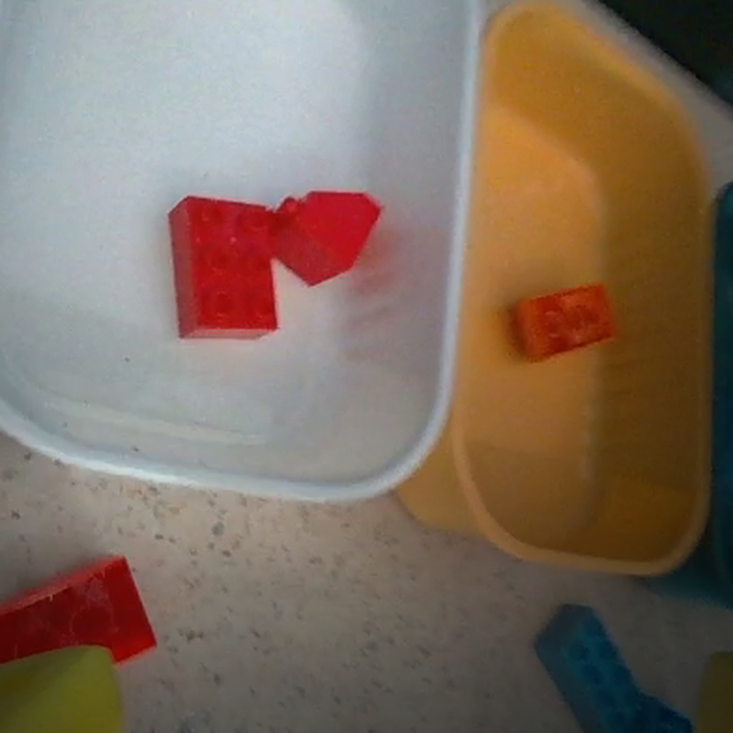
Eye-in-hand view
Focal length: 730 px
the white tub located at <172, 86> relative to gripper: 9.1 centimetres to the left, then 6.1 centimetres up, then 23.5 centimetres forward
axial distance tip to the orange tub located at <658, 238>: 32.9 centimetres
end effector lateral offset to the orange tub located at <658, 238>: 13.5 centimetres to the right
